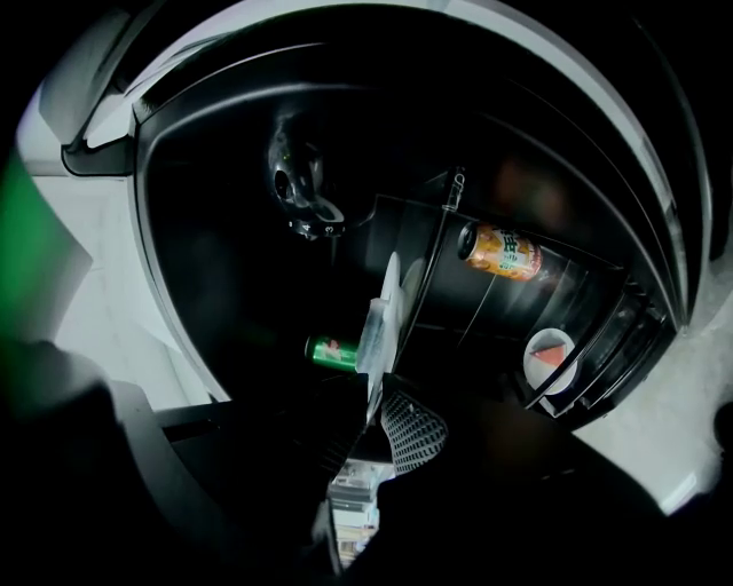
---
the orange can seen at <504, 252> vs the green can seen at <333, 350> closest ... the orange can
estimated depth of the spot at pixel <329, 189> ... 7.9 centimeters
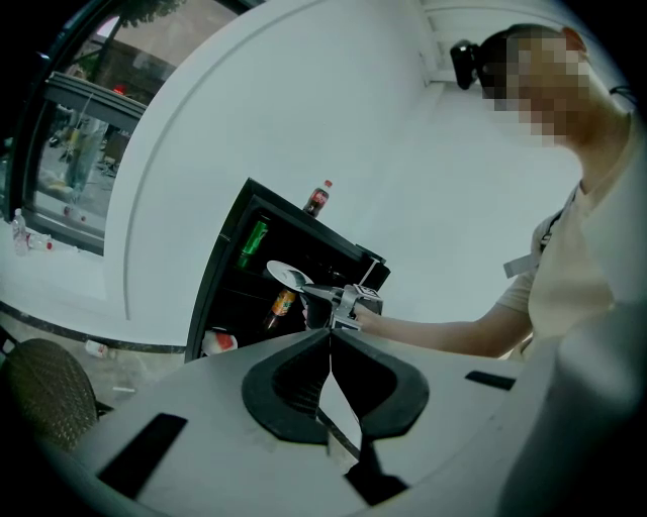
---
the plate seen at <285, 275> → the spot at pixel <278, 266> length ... 3.3 centimeters
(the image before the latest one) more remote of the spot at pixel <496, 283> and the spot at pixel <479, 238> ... the spot at pixel <496, 283>
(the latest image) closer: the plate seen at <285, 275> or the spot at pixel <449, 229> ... the plate seen at <285, 275>
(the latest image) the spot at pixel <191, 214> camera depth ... 39.4 centimeters
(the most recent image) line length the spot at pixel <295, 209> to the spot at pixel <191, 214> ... 40.0 centimeters
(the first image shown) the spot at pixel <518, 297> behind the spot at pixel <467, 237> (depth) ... 11.0 centimeters
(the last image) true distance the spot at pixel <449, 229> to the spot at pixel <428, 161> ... 44.3 centimeters
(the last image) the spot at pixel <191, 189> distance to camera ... 36.7 centimeters
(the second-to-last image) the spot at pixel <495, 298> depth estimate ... 31.6 centimeters
